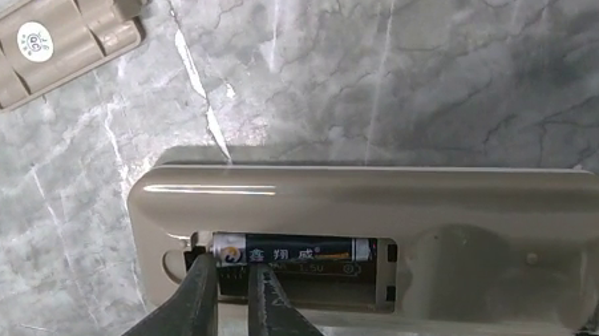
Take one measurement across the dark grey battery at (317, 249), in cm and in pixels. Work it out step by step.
Real size ≈ 4.5 cm
Edges: (213, 249), (375, 249)
Apparent size = 375 - 213 = 162 px
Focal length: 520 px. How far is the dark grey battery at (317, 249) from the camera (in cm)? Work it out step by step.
Distance = focal length * real size / apparent size = 520 * 4.5 / 162 = 14.4 cm
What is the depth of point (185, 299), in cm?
10.8
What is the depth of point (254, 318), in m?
0.099
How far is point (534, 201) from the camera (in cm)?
12.6
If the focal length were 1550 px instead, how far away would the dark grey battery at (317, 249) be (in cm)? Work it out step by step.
Distance = focal length * real size / apparent size = 1550 * 4.5 / 162 = 43.1 cm
